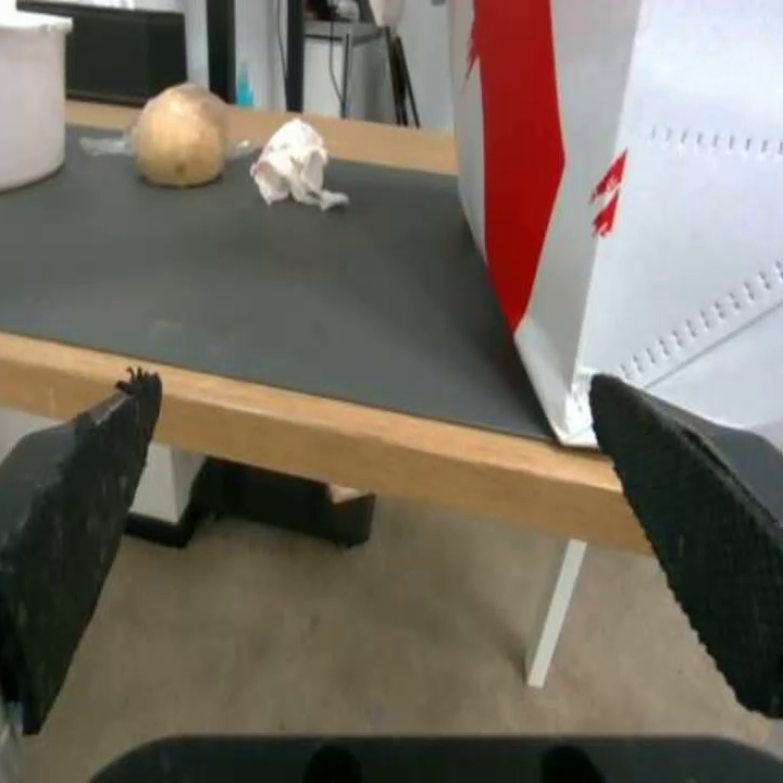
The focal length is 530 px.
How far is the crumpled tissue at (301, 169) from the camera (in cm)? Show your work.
True span ≈ 6.4 cm
Edges: (257, 188), (327, 158)
Span in the image = √((327 - 257)² + (188 - 158)²) = 76 px
Distance = focal length × true span / span in the image = 530 × 6.4 / 76 = 44.6 cm
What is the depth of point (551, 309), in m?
0.226
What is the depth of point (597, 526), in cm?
22.5
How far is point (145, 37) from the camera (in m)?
0.752
